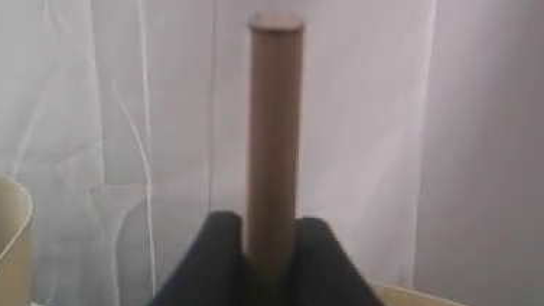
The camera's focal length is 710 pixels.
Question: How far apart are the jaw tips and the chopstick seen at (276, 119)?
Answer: The chopstick seen at (276, 119) is 36 mm away.

